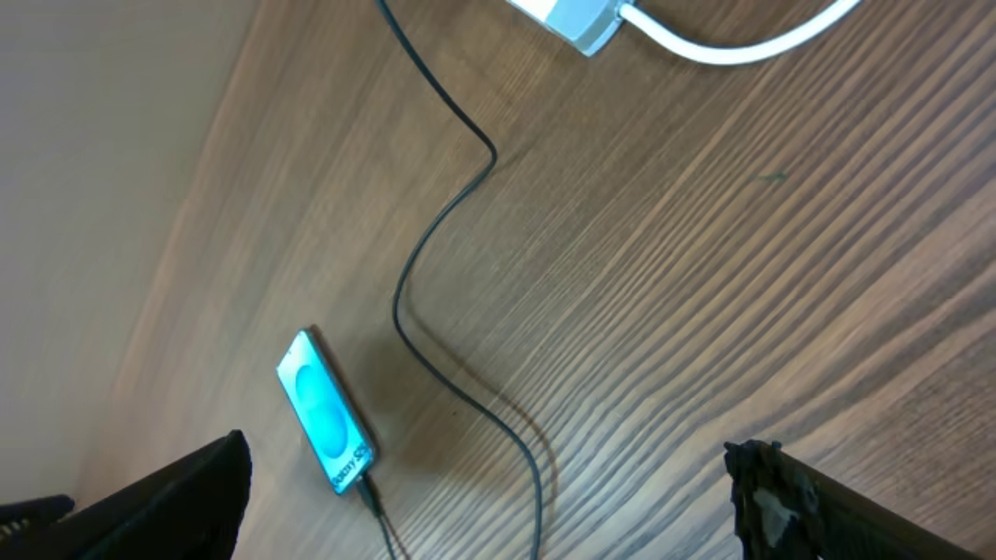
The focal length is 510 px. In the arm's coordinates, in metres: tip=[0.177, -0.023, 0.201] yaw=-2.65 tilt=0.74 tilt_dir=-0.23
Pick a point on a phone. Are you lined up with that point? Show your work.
Phone: pixel (340, 441)
Spot straight below the gripper: (719, 355)
Gap right in the picture ~ -0.310 m
Gap up in the picture ~ -0.098 m
Picture right, in the arm's axes = (cos(yaw), sin(yaw)) = (cos(-2.65), sin(-2.65)) = (-0.882, -0.472)
Picture up, in the arm's axes = (-sin(yaw), cos(yaw)) = (0.472, -0.882)
Move = gap right * picture right + gap up * picture up = -0.310 * (-0.882, -0.472) + (-0.098) * (0.472, -0.882) = (0.227, 0.233) m
New position = tip + move = (0.177, -0.023) + (0.227, 0.233) = (0.404, 0.210) m
Length of the move = sqrt(0.227**2 + 0.233**2) = 0.325 m
Lined up (within 0.02 m)? 0.325 >= 0.02, so no
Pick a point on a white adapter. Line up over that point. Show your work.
White adapter: pixel (585, 30)
Spot straight below the gripper: (719, 355)
Gap right in the picture ~ -0.069 m
Gap up in the picture ~ 0.190 m
Picture right, in the arm's axes = (cos(yaw), sin(yaw)) = (cos(-2.65), sin(-2.65)) = (-0.882, -0.472)
Picture up, in the arm's axes = (-sin(yaw), cos(yaw)) = (0.472, -0.882)
Move = gap right * picture right + gap up * picture up = -0.069 * (-0.882, -0.472) + 0.190 * (0.472, -0.882) = (0.151, -0.135) m
New position = tip + move = (0.177, -0.023) + (0.151, -0.135) = (0.328, -0.158) m
Length of the move = sqrt(0.151**2 + (-0.135)**2) = 0.203 m
Lined up already (within 0.02 m)? 0.203 >= 0.02, so no
